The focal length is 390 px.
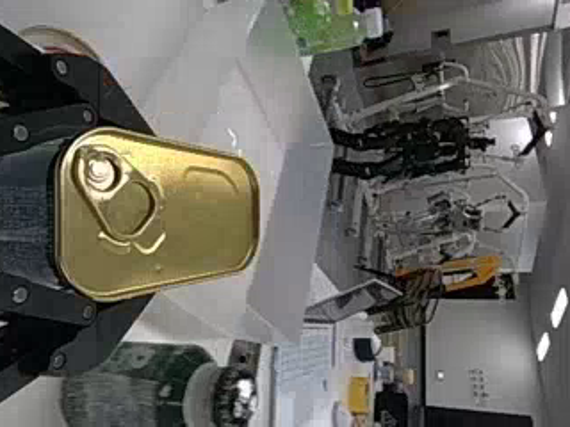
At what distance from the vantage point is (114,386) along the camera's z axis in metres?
0.250

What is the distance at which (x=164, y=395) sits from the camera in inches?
9.36

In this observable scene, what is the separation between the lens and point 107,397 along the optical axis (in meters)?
0.251

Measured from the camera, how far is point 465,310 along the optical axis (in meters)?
6.540

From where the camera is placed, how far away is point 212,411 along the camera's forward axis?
0.768 feet
